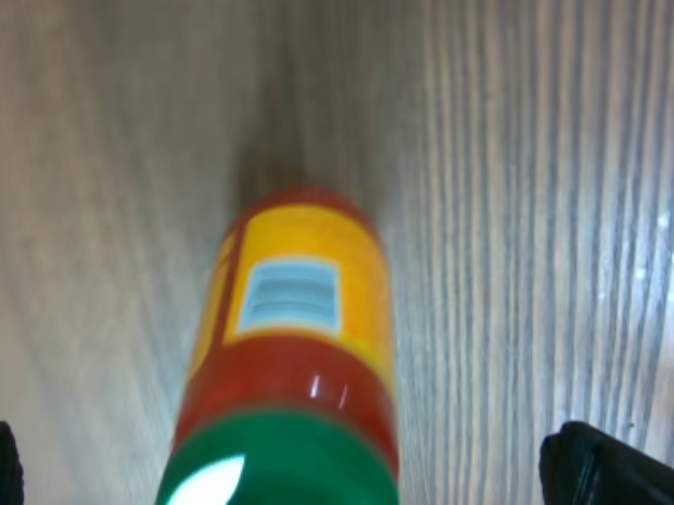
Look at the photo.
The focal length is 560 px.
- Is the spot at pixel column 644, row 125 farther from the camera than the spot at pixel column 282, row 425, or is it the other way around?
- The spot at pixel column 644, row 125
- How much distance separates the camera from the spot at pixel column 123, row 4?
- 19.7 centimeters
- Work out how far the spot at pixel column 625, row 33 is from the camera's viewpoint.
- 20.4 centimeters
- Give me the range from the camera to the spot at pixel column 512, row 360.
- 24.9 centimeters
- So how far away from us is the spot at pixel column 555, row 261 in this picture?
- 23.3 centimeters
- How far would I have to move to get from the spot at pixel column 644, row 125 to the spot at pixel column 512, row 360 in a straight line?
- 10.7 centimeters
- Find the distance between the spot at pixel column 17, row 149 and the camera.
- 21.5 centimeters
